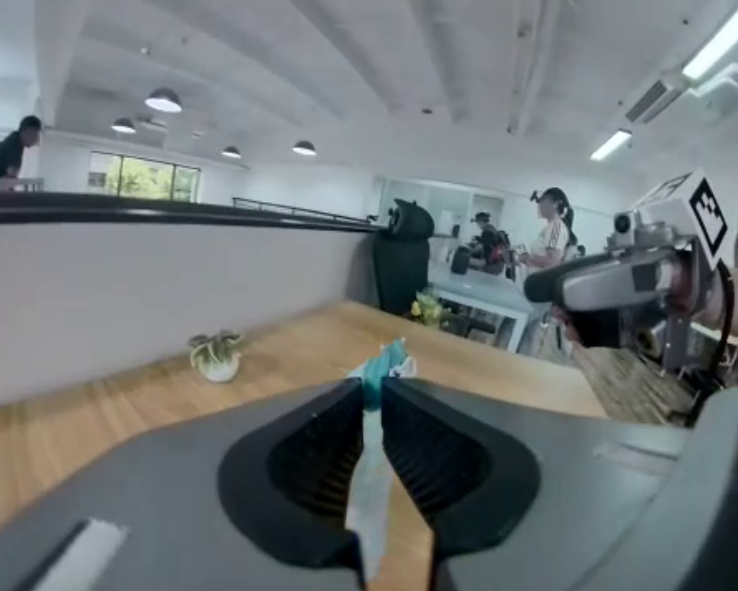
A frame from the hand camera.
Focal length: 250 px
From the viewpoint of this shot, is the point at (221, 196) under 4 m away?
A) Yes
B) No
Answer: B
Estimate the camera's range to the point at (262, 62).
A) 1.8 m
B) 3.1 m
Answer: B
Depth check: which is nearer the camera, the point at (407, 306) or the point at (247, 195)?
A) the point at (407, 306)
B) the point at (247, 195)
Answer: A
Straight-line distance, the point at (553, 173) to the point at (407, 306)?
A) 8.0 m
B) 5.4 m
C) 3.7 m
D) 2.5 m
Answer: B
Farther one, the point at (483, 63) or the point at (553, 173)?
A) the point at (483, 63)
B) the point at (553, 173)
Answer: B
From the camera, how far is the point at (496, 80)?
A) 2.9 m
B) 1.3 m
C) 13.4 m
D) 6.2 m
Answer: A
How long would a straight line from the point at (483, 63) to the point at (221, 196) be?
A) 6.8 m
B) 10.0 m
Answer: A
